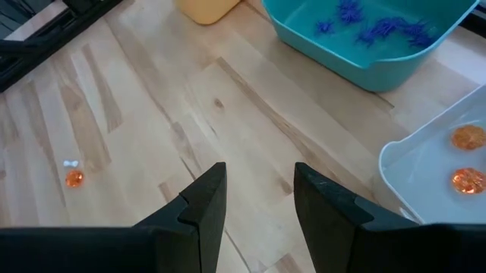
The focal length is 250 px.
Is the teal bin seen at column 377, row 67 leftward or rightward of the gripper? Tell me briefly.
Easy: right.

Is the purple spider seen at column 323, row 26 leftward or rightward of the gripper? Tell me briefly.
Easy: right.

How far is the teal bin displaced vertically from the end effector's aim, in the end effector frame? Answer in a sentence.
Moving 3.6 centimetres up aligns it.

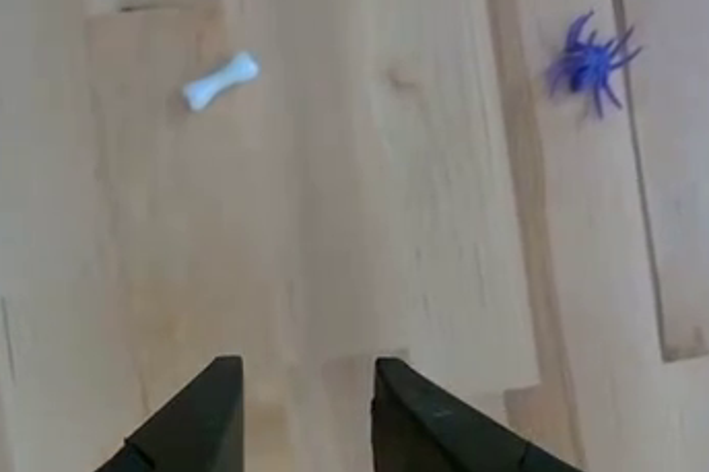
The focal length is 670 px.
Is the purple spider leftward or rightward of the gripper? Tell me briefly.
Easy: right.

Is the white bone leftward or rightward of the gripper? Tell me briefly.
Easy: left.

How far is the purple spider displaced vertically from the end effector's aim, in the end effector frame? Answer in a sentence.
Moving 4.7 centimetres up aligns it.

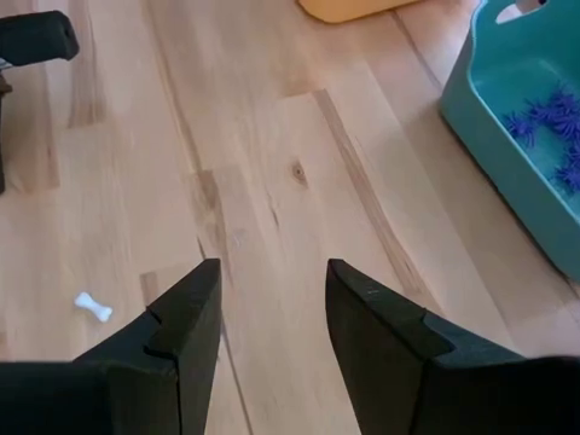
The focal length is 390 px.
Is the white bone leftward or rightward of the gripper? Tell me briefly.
Easy: left.

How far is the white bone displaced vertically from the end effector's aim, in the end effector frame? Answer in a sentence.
Moving 8.4 centimetres down aligns it.

